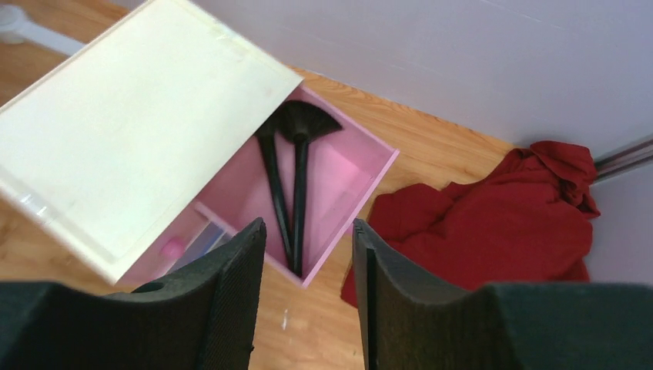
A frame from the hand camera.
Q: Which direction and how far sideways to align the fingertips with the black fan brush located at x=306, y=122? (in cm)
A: Left 1.2 cm.
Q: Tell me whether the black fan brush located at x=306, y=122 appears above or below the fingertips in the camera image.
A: Above.
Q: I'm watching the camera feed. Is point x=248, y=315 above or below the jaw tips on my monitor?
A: Below.
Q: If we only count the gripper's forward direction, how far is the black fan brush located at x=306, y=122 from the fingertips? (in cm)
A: 18.8 cm.
